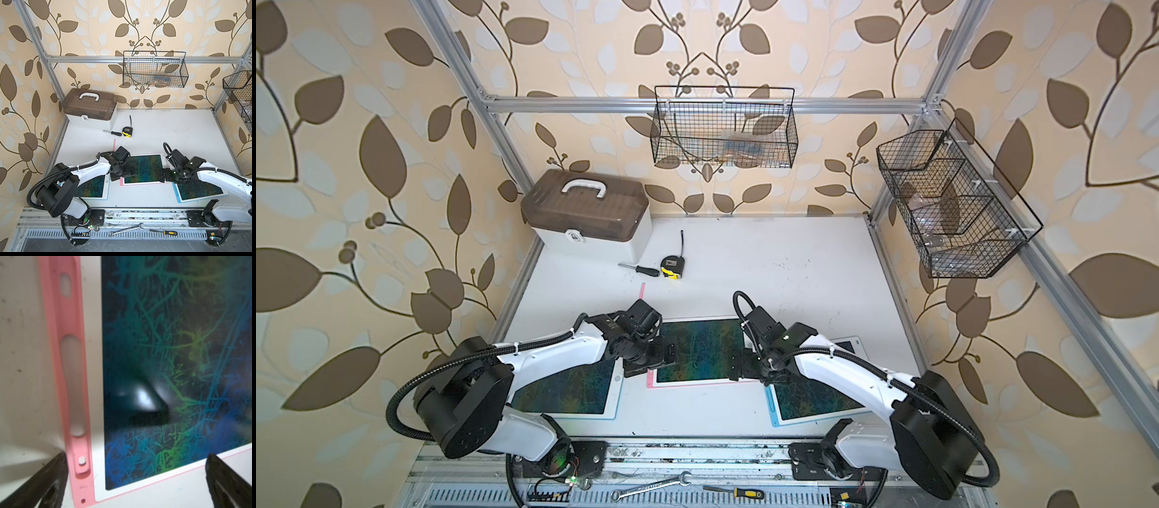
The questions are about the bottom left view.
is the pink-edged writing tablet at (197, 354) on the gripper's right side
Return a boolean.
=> true
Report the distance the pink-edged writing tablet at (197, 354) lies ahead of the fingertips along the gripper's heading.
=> 36 millimeters
